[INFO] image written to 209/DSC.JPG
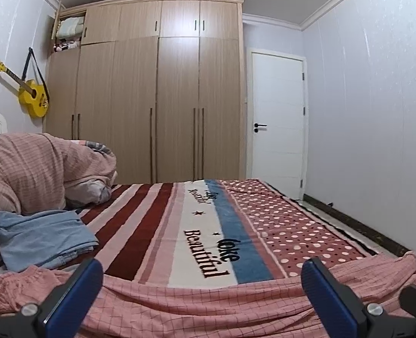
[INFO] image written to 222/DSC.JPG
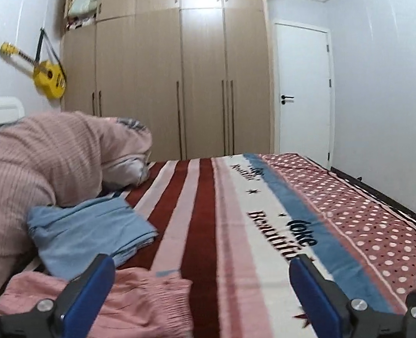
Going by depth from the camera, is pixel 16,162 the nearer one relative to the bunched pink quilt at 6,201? No
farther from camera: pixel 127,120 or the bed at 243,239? Pixel 127,120
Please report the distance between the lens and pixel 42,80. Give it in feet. About 5.3 feet
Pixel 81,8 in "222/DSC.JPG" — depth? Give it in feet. About 5.7 feet
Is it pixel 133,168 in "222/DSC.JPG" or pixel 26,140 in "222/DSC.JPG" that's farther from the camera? Pixel 133,168 in "222/DSC.JPG"
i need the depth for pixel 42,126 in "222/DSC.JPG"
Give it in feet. About 1.9 feet
